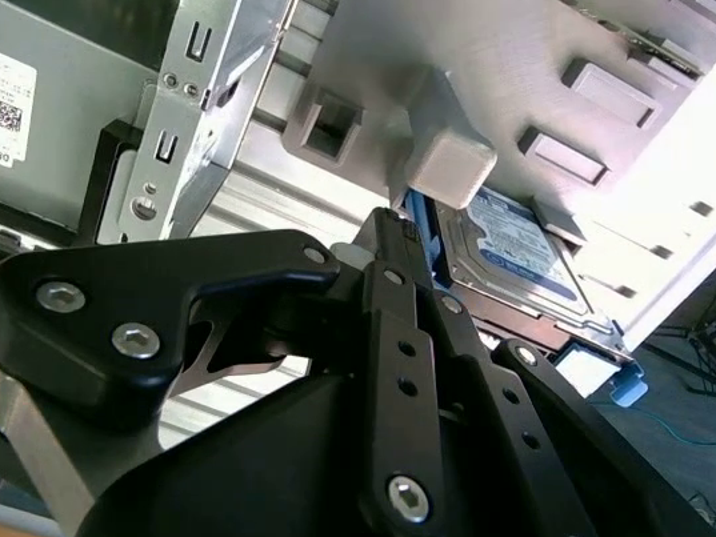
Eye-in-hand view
Input: Depth reading at pixel (702,21)? Reply in plain English.
Output: 306 mm.
Input: What depth does the camera see pixel (694,128) at? Reply in plain English.
Output: Approximately 345 mm.
Input: Tell me how far it is between pixel (152,411) and pixel (702,21). Reply in plain English.
Output: Somewhere around 364 mm.
Input: Checking: how far is pixel (214,176) from my camera right now? Reply in plain English.
Output: That's 340 mm.
Input: For this image, determine the depth of pixel (127,384). Reply in plain English.
Output: Pixel (127,384) sits about 67 mm away.
Input: Is pixel (382,41) more distant from the camera than 100 mm?
Output: Yes
Input: Out of pixel (90,207) and pixel (152,411), which one is the farther away? Reply in plain English.
Output: Pixel (90,207), by depth.
Input: Q: distance between pixel (382,41) and pixel (90,207)? Reply in plain English.
Output: Roughly 202 mm in a straight line.
